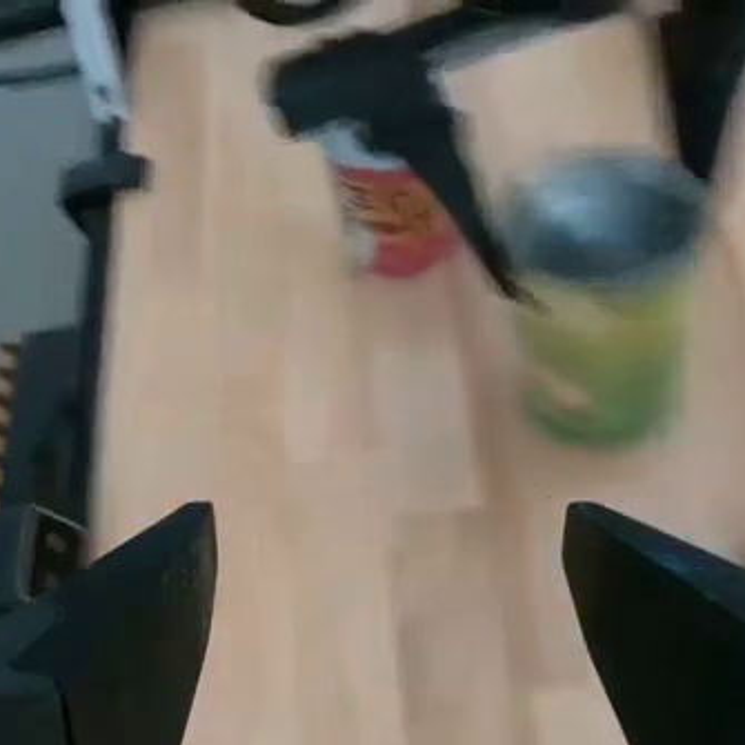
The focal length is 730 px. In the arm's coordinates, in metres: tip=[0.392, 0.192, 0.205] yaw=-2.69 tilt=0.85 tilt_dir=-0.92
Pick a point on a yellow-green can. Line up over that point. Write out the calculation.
Yellow-green can: at (608, 212)
Spot straight below the gripper: (472, 679)
Gap right in the image ~ 0.061 m
Gap up in the image ~ 0.136 m
Image right, in the arm's axes = (cos(yaw), sin(yaw)) = (cos(-2.69), sin(-2.69)) = (-0.900, -0.436)
Image up, in the arm's axes = (-sin(yaw), cos(yaw)) = (0.436, -0.900)
Move = gap right * image right + gap up * image up = 0.061 * (-0.900, -0.436) + 0.136 * (0.436, -0.900) = (0.004, -0.149) m
Target = tip + move = (0.392, 0.192) + (0.004, -0.149) = (0.396, 0.043) m
Distance to move = sqrt(0.004**2 + (-0.149)**2) = 0.149 m
Already lined up (within 0.02 m)? 0.149 >= 0.02, so no
